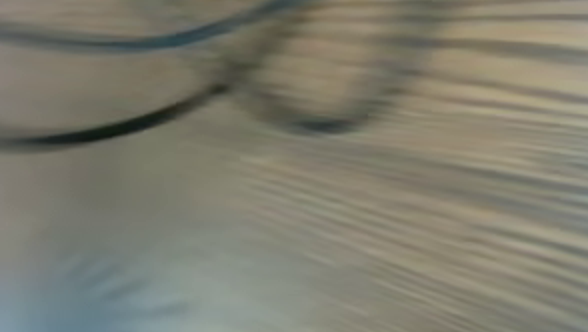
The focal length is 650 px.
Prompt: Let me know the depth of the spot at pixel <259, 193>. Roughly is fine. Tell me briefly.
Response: From the lens, the spot at pixel <259, 193> is about 26 cm away.

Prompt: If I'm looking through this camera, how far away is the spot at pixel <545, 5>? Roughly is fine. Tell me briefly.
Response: In this image, the depth of the spot at pixel <545, 5> is roughly 16 cm.

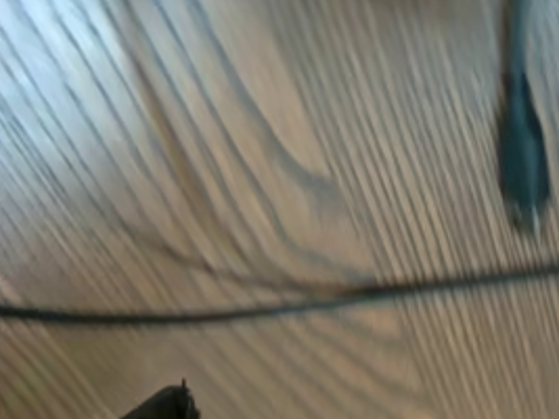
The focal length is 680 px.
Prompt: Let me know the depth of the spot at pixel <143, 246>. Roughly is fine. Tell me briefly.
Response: From the lens, the spot at pixel <143, 246> is about 23 cm away.

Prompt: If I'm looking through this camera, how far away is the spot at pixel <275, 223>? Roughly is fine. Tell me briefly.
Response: In this image, the depth of the spot at pixel <275, 223> is roughly 22 cm.

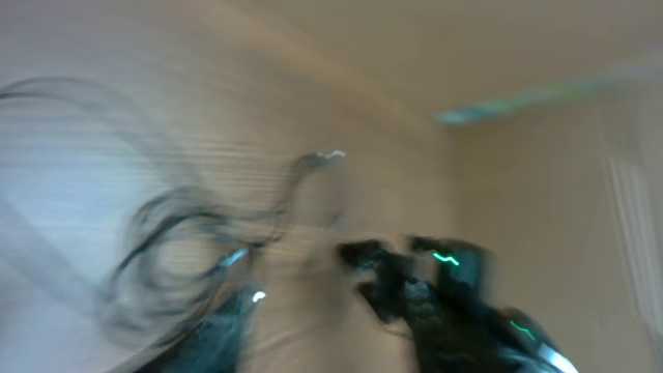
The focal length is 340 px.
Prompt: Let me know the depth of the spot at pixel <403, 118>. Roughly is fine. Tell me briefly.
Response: From the lens, the spot at pixel <403, 118> is about 96 cm away.

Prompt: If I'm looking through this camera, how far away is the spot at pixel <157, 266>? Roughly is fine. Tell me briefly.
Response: In this image, the depth of the spot at pixel <157, 266> is roughly 40 cm.

